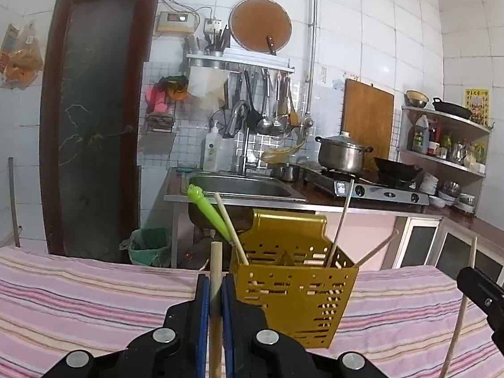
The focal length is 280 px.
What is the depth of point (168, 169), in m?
1.538
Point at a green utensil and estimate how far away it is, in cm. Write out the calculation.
Location: (196, 195)
Edges: (188, 186), (229, 232)
Size in the image = sqrt((229 - 188)**2 + (232 - 186)**2) = 62 px
Real size ~ 7.2 cm
Distance from the camera = focal length * real size / size in the image = 280 * 7.2 / 62 = 32.5 cm
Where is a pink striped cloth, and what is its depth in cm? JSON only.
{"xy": [24, 308], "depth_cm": 31.9}
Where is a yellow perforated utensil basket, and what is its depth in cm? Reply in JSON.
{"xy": [303, 298], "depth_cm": 30.6}
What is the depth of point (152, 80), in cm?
136.4
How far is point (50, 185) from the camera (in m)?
1.497
